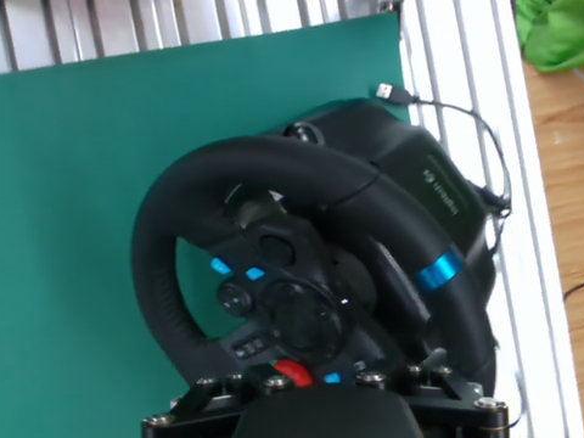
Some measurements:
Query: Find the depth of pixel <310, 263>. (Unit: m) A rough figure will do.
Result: 0.36
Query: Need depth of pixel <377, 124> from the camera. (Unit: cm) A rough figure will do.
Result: 48
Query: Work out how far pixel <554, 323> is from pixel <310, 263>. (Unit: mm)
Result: 354
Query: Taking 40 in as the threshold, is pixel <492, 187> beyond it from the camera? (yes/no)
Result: no
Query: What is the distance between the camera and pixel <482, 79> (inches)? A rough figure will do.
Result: 22
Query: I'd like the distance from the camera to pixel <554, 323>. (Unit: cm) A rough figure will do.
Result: 57
